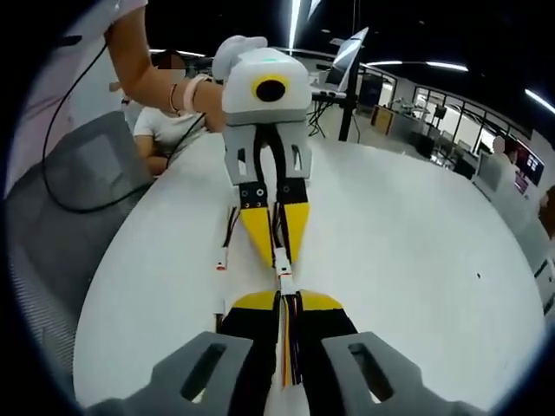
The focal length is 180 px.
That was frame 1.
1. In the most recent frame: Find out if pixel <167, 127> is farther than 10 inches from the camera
Yes
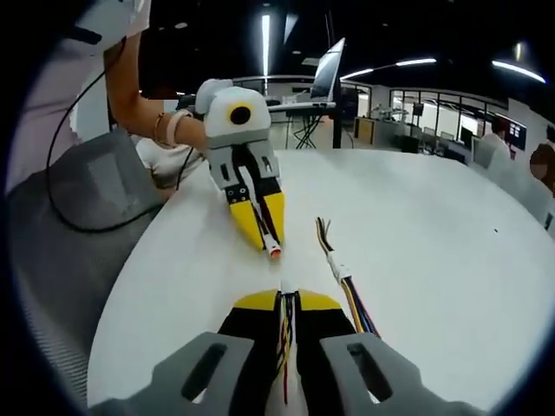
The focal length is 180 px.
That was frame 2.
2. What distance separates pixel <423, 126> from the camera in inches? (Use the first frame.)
~129.8 inches
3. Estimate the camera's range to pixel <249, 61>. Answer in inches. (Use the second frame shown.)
~147.8 inches
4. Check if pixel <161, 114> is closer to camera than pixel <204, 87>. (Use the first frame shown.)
No
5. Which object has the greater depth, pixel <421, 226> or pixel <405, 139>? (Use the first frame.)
Pixel <405, 139>
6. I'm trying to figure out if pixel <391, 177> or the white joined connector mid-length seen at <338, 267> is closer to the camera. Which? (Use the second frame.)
The white joined connector mid-length seen at <338, 267>
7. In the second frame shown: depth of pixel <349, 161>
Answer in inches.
~17.7 inches
